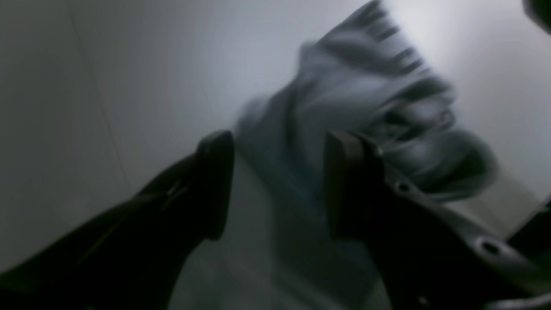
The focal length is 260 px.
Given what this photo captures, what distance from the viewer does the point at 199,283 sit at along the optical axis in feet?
0.61

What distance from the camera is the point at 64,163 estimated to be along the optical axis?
0.630 feet

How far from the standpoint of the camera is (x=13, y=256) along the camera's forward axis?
0.17 meters

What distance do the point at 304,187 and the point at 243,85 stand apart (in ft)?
0.37

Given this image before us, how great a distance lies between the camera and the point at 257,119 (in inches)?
9.40

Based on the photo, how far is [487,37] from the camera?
14.13 inches

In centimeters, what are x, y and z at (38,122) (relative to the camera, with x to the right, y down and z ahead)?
(-17.6, -2.4, 19.7)

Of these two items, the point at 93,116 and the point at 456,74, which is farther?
the point at 456,74

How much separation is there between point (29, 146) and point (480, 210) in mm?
404

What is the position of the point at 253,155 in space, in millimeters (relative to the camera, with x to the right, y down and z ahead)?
(-19, 1, 225)

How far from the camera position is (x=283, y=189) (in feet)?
0.72

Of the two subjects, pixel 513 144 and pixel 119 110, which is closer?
pixel 119 110

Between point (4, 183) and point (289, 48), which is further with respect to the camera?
point (289, 48)

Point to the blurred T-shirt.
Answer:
[357,92]

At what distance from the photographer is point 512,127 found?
1.015ft

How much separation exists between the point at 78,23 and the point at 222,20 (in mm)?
126

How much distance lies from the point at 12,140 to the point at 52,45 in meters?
0.09

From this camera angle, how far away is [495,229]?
0.833 ft
